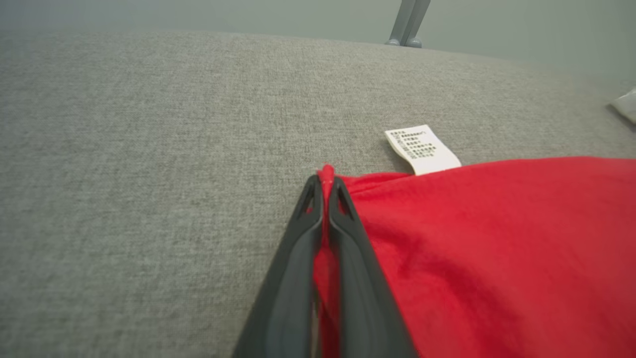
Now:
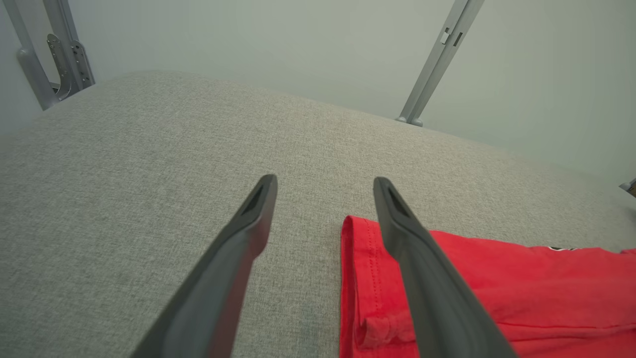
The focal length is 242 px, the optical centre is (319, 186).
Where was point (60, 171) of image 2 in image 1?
out of view
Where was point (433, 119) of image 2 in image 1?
[432, 35]
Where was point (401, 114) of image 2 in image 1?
[392, 36]
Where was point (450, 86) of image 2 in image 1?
out of view
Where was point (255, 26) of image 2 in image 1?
out of view
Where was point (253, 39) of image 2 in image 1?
out of view
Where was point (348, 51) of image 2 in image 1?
out of view
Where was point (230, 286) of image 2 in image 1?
on the gripper
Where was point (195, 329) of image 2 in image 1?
on the gripper
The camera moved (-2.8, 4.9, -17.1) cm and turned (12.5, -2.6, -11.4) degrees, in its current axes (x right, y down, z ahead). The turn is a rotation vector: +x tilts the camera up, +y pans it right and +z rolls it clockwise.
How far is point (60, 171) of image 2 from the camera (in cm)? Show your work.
Match in image 1: out of view, so can't triangulate
Estimated depth ~ 17.9 cm
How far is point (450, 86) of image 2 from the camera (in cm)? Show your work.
Match in image 1: out of view, so can't triangulate
Estimated depth ~ 63.5 cm
